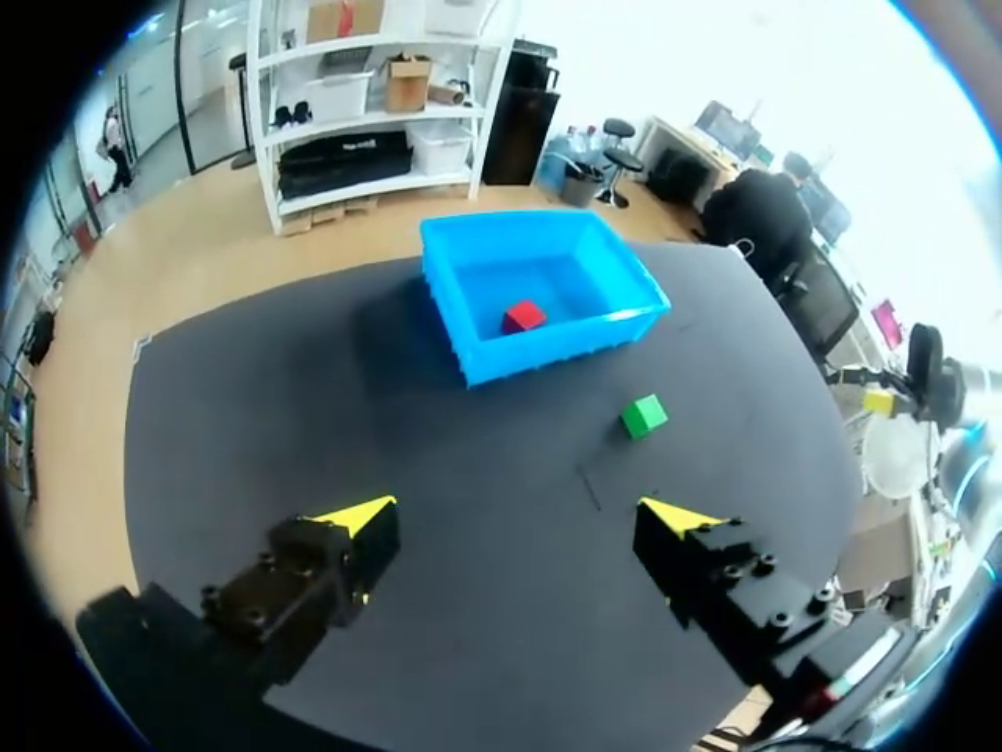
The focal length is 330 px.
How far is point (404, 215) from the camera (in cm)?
146.3
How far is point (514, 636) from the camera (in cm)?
20.2
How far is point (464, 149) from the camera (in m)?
1.390
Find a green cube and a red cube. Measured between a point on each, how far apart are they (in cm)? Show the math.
Green cube: at (645, 414), depth ≈ 29.5 cm
Red cube: at (523, 317), depth ≈ 31.0 cm
Difference across the image ≈ 14.8 cm
Depth difference = 31.0 − 29.5 = 1.5 cm
Distance = √(difference across the image² + depth difference²) = √(14.8² + 1.5²) = 14.9 cm
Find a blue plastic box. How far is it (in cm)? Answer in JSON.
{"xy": [565, 262], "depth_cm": 41.5}
